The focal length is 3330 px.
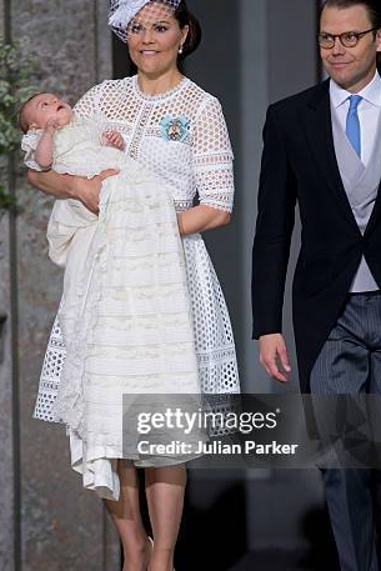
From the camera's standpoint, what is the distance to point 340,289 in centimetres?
873

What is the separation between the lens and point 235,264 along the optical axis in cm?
1510

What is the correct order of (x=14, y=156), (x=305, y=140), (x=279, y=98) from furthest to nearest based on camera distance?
(x=279, y=98) > (x=14, y=156) > (x=305, y=140)

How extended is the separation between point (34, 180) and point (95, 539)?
9.61 feet

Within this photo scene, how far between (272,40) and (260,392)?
5.06 feet

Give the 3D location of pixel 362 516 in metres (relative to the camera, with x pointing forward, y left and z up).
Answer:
(8.88, -0.46, -0.62)

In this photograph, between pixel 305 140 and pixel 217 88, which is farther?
pixel 217 88

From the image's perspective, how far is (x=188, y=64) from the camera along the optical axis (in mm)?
14763

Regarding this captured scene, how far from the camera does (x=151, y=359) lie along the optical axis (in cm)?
880

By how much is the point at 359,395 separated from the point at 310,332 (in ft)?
0.70

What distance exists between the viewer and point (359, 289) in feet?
28.8

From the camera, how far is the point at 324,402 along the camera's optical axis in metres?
8.98

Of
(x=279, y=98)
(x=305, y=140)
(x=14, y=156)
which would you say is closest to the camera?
(x=305, y=140)

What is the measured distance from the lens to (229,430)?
935 cm

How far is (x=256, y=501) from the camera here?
1469cm

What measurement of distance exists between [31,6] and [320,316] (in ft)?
9.96

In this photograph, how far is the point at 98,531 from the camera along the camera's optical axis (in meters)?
11.9

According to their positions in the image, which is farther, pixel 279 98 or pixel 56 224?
pixel 279 98

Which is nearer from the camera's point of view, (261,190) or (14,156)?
(261,190)

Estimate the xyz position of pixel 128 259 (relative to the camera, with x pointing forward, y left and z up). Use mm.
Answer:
(8844, 166, 70)

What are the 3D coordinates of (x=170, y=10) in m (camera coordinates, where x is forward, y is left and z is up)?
(8.98, 0.05, 0.74)

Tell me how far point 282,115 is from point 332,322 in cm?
59

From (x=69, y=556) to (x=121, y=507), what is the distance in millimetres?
2750
